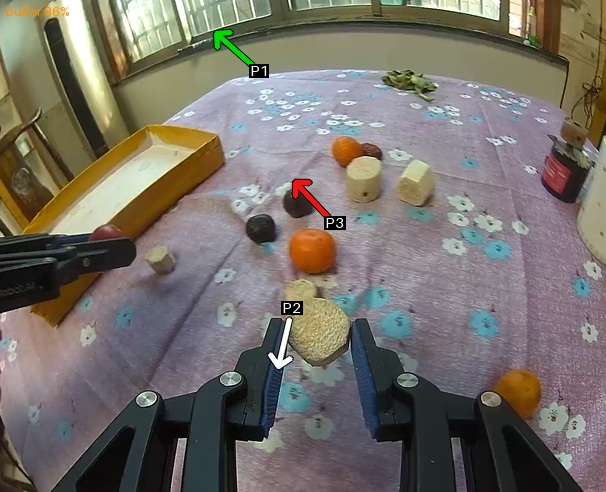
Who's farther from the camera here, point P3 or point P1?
The more distant is point P1.
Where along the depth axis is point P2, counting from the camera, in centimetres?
I'd estimate 9.2 centimeters.
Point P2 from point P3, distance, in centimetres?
The distance is about 22.5 centimeters.
